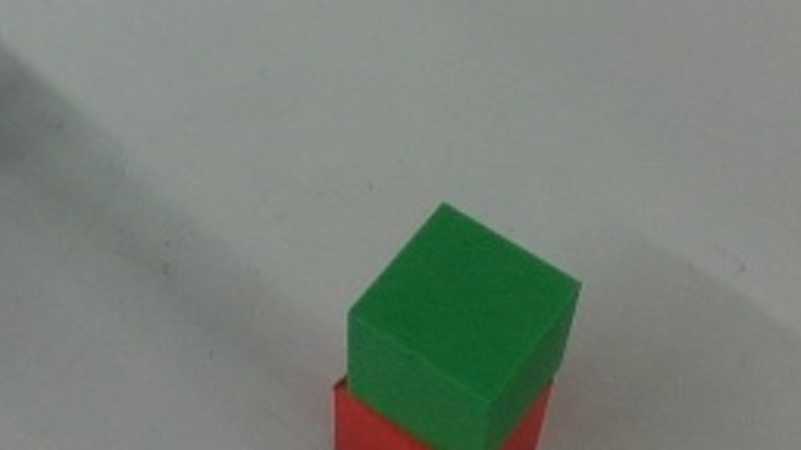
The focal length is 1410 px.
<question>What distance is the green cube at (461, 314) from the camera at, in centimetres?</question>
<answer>40.3</answer>
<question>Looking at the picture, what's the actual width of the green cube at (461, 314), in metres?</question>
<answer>0.058</answer>
